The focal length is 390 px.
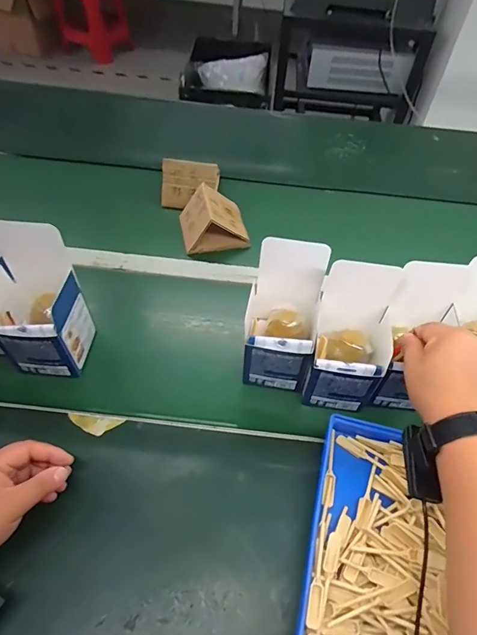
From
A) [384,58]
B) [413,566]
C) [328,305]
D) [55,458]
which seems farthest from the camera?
[384,58]

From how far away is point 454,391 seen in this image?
1.147 ft

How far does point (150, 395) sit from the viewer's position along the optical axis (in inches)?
27.21

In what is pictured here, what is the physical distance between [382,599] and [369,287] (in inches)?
12.38

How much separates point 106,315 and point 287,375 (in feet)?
1.033

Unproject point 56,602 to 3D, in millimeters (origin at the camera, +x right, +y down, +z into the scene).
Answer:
(-176, 277, 373)

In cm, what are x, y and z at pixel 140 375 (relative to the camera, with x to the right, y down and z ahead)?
(-17.0, 10.2, 68.2)

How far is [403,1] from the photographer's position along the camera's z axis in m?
1.780

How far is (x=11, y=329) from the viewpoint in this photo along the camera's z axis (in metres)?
0.462

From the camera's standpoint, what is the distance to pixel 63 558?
0.397 metres

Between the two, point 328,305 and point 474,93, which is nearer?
point 328,305

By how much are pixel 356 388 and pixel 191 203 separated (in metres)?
0.450

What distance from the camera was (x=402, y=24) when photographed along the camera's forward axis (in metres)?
1.810

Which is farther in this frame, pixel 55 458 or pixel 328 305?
pixel 328 305

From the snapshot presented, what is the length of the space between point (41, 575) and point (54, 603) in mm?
30

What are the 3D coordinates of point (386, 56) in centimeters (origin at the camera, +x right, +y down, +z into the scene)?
(69.7, -122.6, 188.8)

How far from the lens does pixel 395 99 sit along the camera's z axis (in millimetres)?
2102

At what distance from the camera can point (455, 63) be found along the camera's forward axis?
183.1cm

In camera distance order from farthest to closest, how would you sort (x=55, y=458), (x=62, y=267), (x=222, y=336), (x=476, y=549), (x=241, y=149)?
(x=241, y=149)
(x=222, y=336)
(x=62, y=267)
(x=55, y=458)
(x=476, y=549)

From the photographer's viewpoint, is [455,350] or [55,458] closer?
[455,350]

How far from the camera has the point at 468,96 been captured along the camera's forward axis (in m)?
1.935

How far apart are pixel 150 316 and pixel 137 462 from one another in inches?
11.17

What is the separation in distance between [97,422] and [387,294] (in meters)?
0.385
